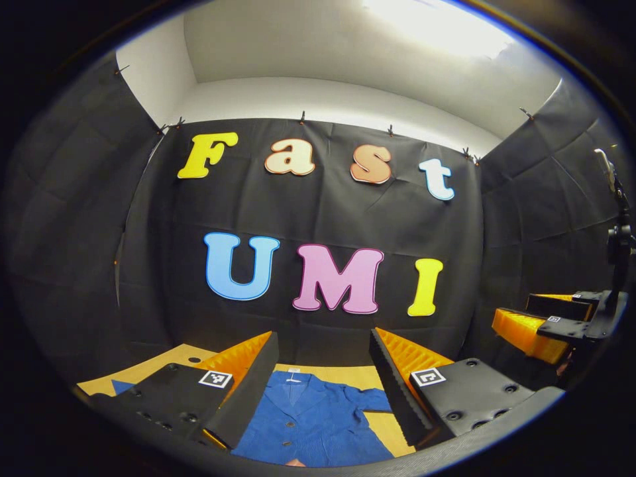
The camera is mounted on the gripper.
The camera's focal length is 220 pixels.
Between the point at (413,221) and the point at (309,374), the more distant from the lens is the point at (413,221).
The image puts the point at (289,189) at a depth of 34.9 inches.
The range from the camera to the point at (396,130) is 40.8 inches.
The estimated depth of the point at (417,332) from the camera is 32.8 inches.
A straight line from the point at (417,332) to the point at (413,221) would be 23.5 inches long.
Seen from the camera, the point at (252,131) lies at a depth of 36.5 inches.
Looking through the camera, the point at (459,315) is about 32.9 inches away.
